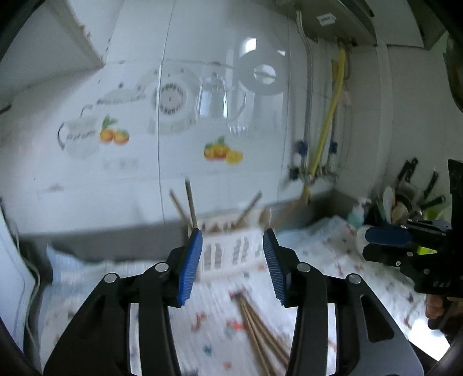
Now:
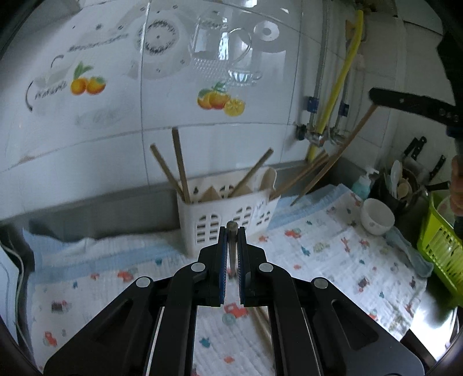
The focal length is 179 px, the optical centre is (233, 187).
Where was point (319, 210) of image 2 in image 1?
[316, 242]
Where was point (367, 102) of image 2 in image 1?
[356, 138]
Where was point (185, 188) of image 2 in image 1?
[194, 225]
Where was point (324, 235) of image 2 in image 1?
[320, 264]
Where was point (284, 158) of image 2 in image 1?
[281, 198]
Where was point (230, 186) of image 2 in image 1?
[232, 222]
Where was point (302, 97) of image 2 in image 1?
[293, 141]
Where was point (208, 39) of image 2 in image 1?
[210, 100]
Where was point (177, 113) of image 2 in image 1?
[187, 164]
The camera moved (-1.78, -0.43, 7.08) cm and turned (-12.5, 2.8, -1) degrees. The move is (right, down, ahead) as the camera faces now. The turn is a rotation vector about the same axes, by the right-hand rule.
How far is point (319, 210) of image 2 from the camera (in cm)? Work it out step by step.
Same point in image 1: (316, 242)
Lens distortion: too large to triangulate
Depth by eye ≈ 48.5 cm
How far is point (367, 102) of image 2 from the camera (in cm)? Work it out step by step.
Same point in image 1: (356, 138)
Lens distortion: too large to triangulate
Depth by eye ≈ 43.0 cm
